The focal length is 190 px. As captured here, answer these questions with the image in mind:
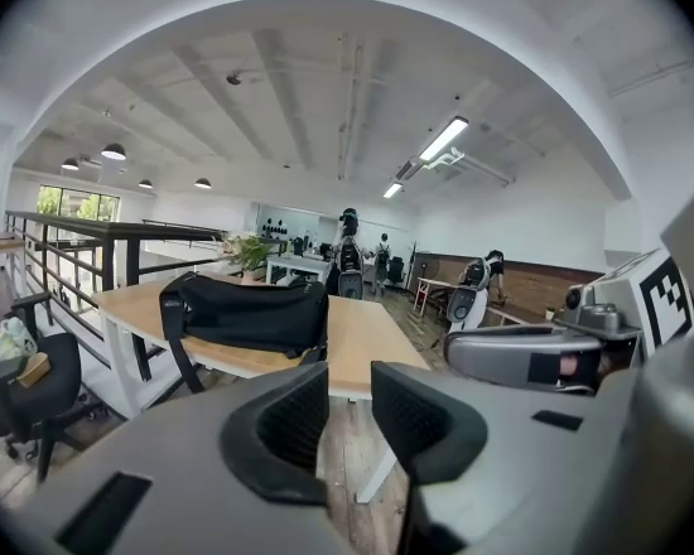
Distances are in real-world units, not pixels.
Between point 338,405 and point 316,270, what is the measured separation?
167.2 centimetres

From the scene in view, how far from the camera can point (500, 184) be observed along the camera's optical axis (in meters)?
2.669

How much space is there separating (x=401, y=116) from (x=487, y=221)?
240.4 cm

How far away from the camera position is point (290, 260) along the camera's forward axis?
9.023 feet

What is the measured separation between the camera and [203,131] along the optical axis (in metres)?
3.450

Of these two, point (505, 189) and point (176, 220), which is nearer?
point (505, 189)

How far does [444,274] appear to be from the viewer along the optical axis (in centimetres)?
407.1

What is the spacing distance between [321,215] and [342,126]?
2.711 meters

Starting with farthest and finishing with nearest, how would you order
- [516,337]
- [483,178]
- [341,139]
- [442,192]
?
1. [442,192]
2. [341,139]
3. [483,178]
4. [516,337]

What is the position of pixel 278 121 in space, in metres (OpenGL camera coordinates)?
(-1.488, 3.367, -3.275)

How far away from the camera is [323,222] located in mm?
5590

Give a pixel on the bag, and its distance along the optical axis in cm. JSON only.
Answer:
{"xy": [245, 314], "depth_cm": 45.6}

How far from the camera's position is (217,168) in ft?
15.800

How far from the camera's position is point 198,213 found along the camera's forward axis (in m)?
4.809

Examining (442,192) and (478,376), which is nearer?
(478,376)

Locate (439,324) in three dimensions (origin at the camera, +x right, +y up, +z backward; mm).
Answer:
(1757, -906, -3366)

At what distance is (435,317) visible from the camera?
149.93 inches

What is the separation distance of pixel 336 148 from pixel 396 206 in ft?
8.227
